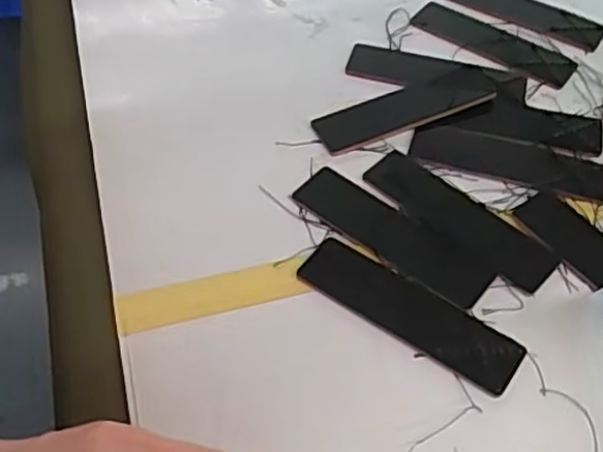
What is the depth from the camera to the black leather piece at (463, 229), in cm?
30.7
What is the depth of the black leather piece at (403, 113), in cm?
35.2
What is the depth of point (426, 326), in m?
0.272
